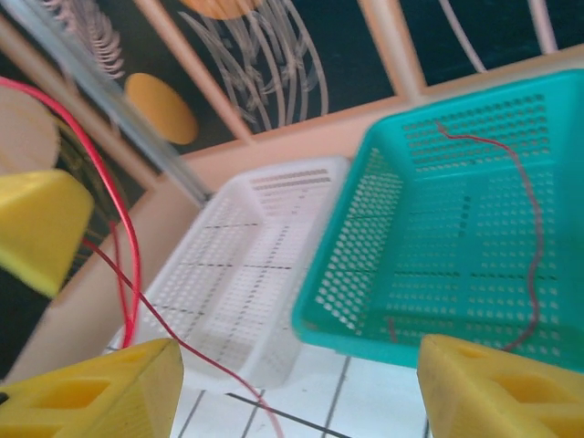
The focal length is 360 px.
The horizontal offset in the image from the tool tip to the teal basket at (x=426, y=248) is 16.8 centimeters to the right.
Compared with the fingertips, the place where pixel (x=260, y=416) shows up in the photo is lower.
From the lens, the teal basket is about 45.8 centimeters away.
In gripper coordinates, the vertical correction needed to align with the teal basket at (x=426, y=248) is 16.1 centimeters down.
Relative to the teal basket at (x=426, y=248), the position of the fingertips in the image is lower.
